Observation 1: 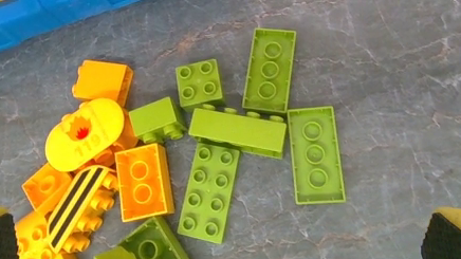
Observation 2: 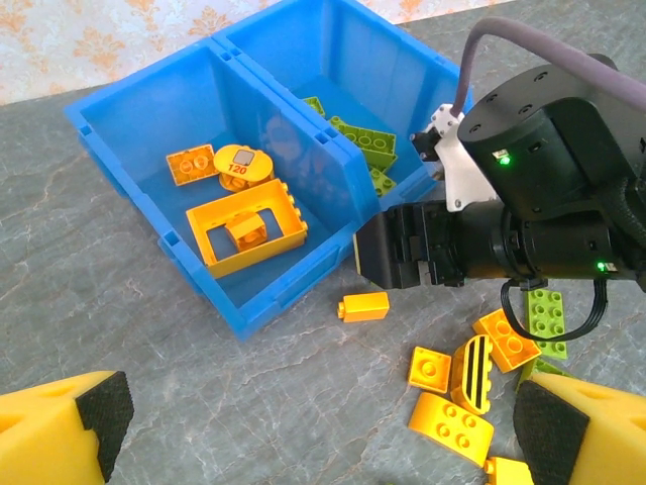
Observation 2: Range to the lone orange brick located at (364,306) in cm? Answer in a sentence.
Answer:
The lone orange brick located at (364,306) has a depth from the camera of 34.5 cm.
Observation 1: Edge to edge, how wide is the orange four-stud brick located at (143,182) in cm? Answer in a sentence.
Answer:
The real-world width of the orange four-stud brick located at (143,182) is close to 3.6 cm.
